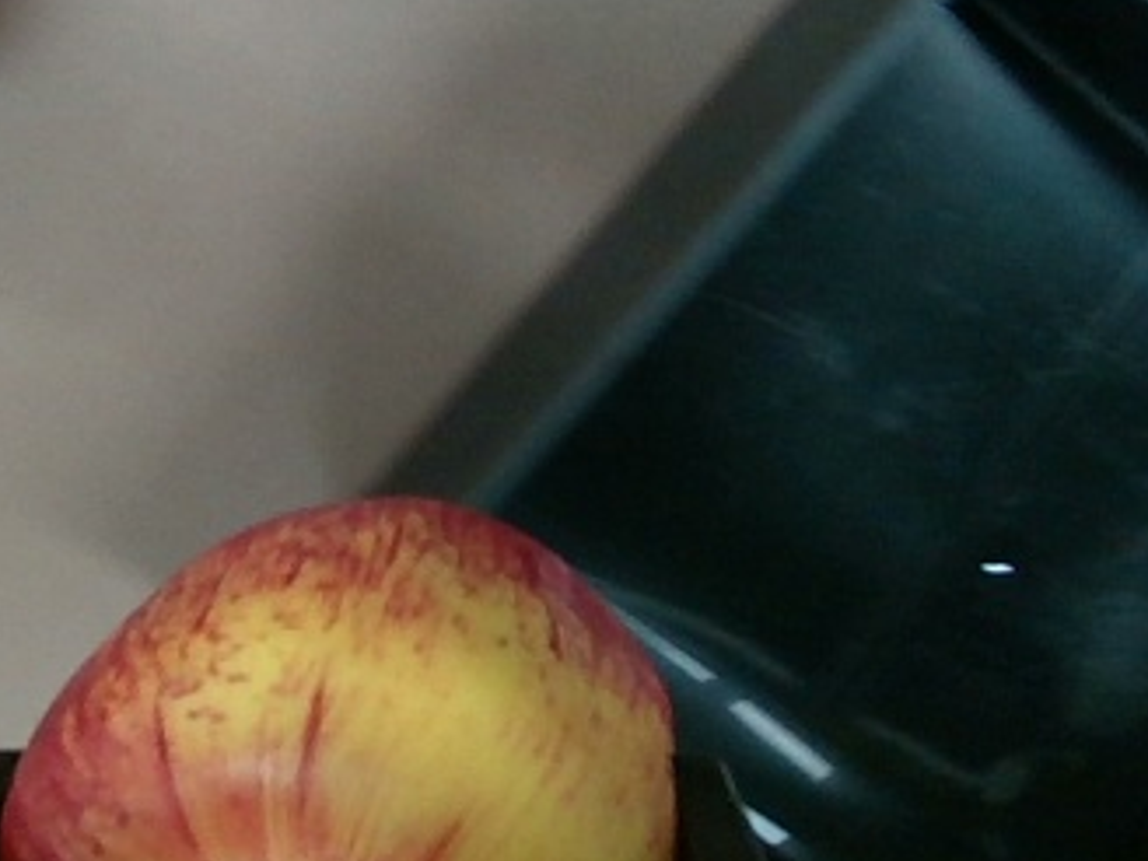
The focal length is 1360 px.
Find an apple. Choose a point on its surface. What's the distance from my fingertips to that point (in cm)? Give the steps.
Where the fingertips would meet: pixel (346, 853), depth ≈ 16.4 cm
Apple: pixel (337, 831), depth ≈ 12.1 cm
Ahead = object depth − fingertip depth = 12.1 − 16.4 = -4.3 cm
Right of the fingertips ≈ 0.2 cm
Down from the fingertips ≈ -1.8 cm
Straight-line distance = √(ahead² + right² + down²) = √((-4.3)² + 0.2² + (-1.8)²) = 4.7 cm
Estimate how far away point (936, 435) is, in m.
0.362
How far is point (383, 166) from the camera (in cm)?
34.3
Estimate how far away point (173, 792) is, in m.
0.122
